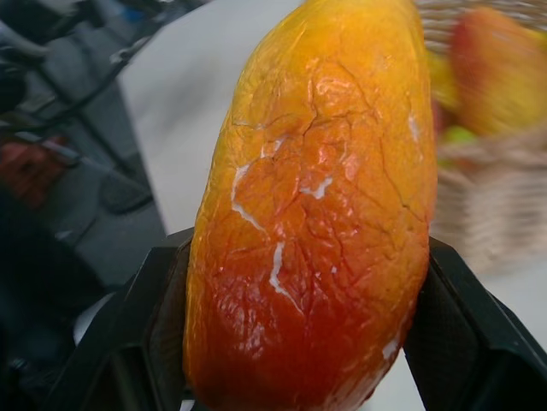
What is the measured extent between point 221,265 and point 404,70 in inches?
2.08

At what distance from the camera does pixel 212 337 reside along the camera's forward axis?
61 millimetres

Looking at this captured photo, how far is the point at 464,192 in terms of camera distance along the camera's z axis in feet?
0.497

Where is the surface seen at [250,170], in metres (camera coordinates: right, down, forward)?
(-0.003, -0.006, 0.064)

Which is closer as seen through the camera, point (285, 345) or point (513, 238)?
point (285, 345)

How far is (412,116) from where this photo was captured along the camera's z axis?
0.216 ft

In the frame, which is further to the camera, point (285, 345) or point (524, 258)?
point (524, 258)

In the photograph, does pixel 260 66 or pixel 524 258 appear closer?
pixel 260 66

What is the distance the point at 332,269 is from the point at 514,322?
3.5 centimetres

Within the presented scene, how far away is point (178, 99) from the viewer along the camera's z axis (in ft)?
1.497

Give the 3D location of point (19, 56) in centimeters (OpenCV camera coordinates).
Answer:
(-23.5, -13.8, 31.5)

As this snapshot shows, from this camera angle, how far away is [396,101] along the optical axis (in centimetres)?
6.5

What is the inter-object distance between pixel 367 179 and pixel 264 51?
0.117 feet

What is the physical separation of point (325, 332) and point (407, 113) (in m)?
0.044

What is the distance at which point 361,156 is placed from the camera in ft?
0.197

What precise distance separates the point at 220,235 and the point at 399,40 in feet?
0.179

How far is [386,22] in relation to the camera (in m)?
0.071

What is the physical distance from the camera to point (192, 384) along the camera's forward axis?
0.215ft

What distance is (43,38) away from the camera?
0.316 m

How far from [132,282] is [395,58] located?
69mm

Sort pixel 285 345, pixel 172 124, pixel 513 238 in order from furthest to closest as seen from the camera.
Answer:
pixel 172 124
pixel 513 238
pixel 285 345

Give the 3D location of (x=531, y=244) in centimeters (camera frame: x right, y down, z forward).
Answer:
(13.7, 2.1, 17.5)

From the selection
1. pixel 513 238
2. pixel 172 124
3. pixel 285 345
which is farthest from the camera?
pixel 172 124
